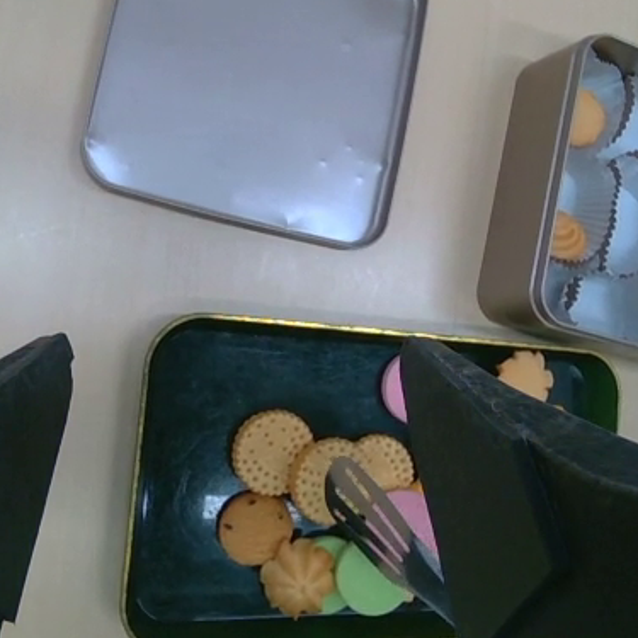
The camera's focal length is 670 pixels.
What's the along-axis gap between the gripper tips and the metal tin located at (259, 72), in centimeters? About 25.9 cm
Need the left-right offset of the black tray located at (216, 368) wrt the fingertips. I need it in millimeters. 19 mm left
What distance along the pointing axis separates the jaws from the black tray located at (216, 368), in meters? About 0.116 m
